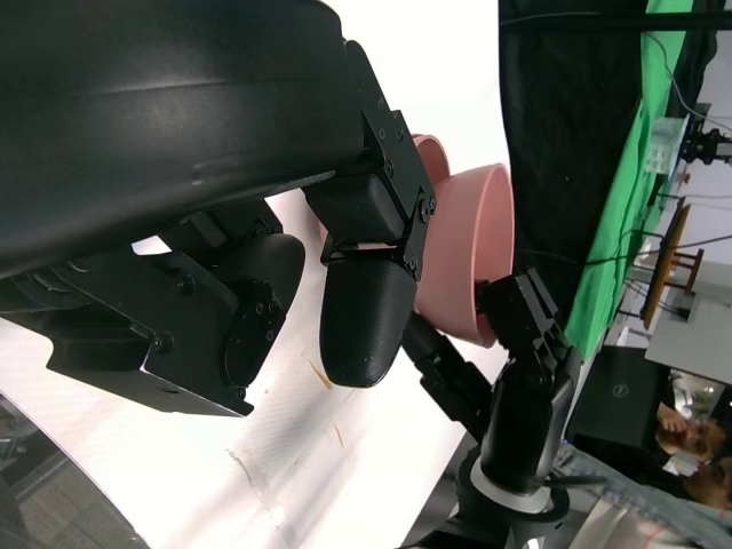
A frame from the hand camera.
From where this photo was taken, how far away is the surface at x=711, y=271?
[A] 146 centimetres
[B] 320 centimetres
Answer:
A
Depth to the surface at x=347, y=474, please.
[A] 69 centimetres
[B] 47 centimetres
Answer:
B
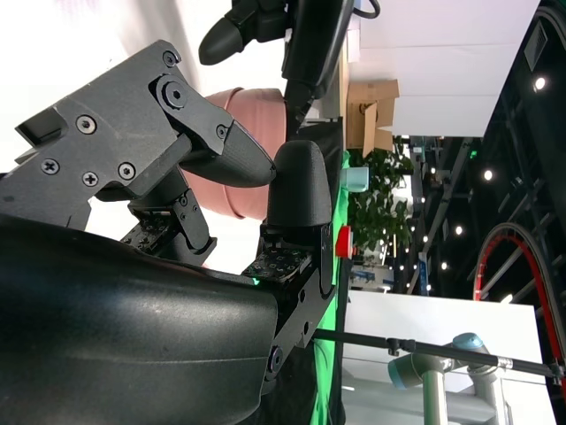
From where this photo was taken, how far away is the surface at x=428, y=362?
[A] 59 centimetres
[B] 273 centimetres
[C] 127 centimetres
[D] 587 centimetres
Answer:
C
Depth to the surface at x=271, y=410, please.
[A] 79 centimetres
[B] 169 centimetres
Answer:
A
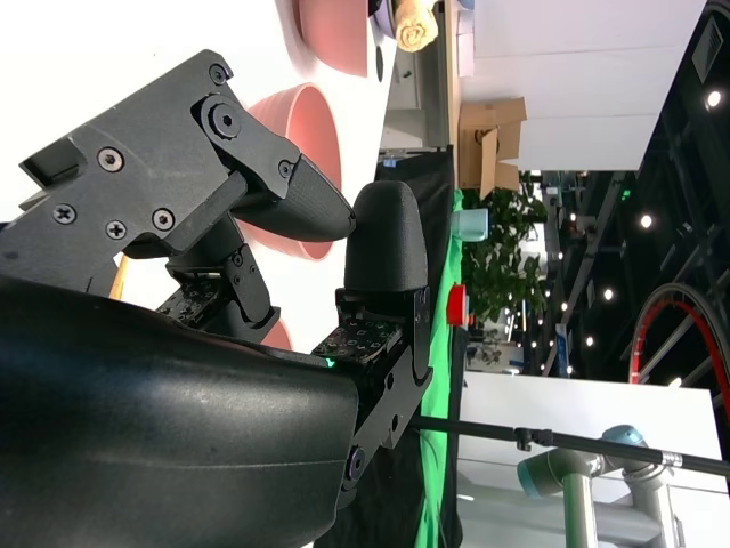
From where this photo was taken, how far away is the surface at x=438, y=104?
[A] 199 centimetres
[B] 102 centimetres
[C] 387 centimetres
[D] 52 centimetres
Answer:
A
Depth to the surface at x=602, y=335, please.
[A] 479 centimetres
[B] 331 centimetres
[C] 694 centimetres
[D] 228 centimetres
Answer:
A
